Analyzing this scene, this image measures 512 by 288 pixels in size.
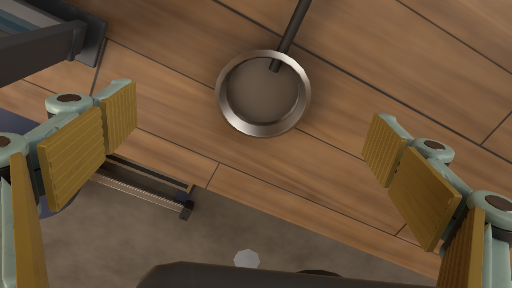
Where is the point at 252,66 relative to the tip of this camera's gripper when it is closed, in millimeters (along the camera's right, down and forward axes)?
(-3, -75, 153)

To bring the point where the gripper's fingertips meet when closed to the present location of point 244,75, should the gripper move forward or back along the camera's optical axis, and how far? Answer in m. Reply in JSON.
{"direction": "forward", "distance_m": 0.159}

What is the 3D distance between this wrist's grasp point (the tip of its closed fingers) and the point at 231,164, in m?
0.229

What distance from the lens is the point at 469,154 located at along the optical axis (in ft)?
1.410

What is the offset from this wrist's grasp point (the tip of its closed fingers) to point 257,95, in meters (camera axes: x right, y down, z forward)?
(0.003, -0.045, 0.172)

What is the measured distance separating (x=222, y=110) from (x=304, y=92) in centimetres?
9.6

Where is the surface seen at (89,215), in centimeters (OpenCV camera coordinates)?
(-75.6, 32.5, 142.6)

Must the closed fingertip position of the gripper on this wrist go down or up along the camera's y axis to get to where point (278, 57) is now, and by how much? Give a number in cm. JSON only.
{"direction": "up", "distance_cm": 7.7}

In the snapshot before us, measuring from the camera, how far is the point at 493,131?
0.414 m

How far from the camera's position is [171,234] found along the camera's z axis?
1490 mm

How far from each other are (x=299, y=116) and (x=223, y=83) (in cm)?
9.6

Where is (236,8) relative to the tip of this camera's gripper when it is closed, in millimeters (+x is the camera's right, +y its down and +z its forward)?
(-20, -133, 133)

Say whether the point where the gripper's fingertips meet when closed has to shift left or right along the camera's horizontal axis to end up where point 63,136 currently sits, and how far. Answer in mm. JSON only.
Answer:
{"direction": "left", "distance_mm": 78}

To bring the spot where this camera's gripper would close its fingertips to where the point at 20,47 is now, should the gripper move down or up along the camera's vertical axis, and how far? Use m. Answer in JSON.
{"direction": "up", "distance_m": 0.060}

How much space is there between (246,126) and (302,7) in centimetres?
14.8

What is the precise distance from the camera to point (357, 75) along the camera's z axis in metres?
0.375

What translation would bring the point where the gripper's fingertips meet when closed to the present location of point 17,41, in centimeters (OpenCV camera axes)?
(-17.7, -6.3, 2.9)

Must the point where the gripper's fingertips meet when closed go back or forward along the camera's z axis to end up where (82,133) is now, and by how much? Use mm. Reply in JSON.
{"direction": "back", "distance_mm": 61}

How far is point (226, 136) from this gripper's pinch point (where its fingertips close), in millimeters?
207

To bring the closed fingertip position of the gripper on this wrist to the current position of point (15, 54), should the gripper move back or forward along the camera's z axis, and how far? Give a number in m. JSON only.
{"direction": "forward", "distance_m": 0.031}
